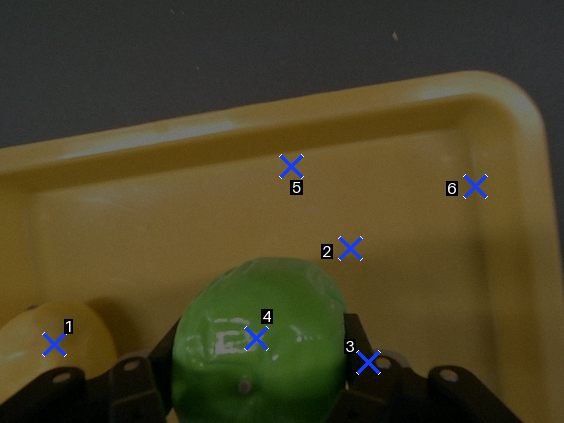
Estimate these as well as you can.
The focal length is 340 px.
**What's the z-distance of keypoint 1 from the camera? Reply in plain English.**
Looking through the camera, keypoint 1 is about 174 mm away.

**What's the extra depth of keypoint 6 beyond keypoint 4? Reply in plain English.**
Keypoint 6 is more remote from the camera than keypoint 4 by 83 mm.

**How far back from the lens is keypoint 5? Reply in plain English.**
Keypoint 5 appears at a camera distance of 206 mm.

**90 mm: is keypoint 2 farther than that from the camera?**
Yes

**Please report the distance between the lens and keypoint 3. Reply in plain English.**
Keypoint 3 has a depth from the camera of 111 mm.

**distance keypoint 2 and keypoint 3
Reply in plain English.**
Keypoint 2 and keypoint 3 are 99 mm apart.

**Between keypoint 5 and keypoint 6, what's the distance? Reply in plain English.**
Going straight from keypoint 5 to keypoint 6 covers 107 mm.

